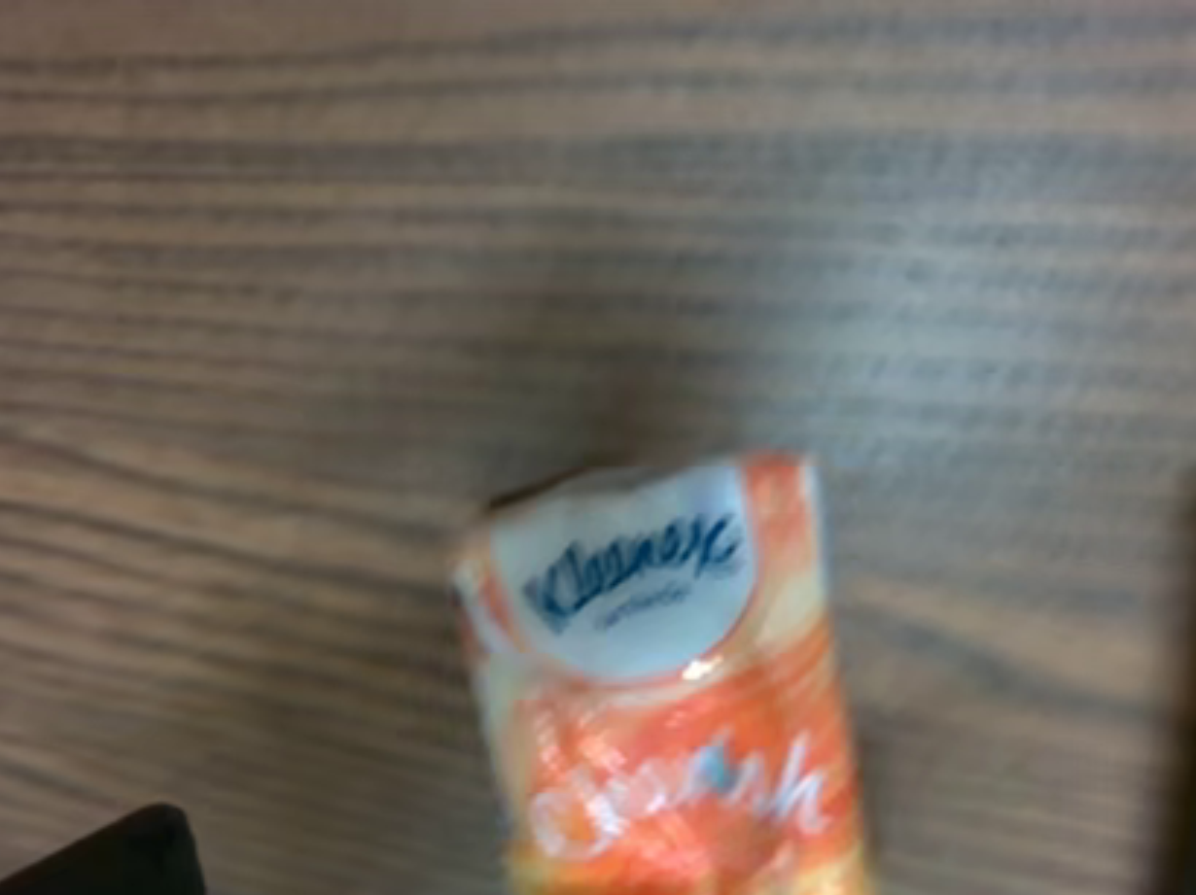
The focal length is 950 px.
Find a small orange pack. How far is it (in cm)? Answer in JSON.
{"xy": [640, 581], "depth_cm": 12.4}
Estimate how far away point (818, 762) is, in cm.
12.8
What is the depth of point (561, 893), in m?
0.132
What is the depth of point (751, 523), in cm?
12.4
